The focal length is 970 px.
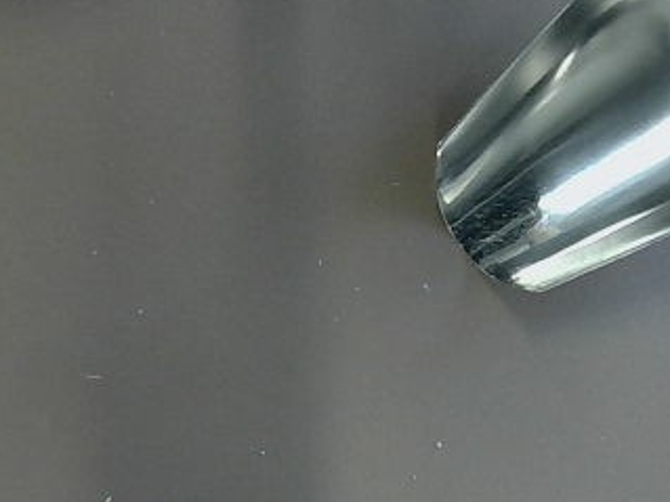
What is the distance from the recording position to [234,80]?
401mm

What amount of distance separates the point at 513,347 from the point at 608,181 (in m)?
0.074

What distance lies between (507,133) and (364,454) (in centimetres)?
13.7

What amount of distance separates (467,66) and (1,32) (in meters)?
0.189

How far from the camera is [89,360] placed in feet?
1.301

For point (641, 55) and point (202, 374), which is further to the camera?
point (202, 374)

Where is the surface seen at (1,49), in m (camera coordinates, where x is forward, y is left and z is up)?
(0.413, 0.134, 0.081)

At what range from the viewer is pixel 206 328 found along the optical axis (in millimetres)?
393

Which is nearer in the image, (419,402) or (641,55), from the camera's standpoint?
(641,55)

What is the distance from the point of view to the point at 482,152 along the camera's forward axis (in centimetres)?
37.0

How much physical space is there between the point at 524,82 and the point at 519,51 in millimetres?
28

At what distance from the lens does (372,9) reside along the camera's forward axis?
0.398 metres

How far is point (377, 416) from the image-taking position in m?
0.382

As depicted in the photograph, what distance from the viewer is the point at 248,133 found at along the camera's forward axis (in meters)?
0.399

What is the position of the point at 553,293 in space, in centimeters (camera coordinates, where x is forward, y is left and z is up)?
(37.9, -8.6, -1.6)

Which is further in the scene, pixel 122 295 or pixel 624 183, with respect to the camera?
pixel 122 295

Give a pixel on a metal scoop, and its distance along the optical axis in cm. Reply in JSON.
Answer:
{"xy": [635, 112], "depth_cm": 35.4}

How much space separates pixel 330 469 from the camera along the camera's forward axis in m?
0.382
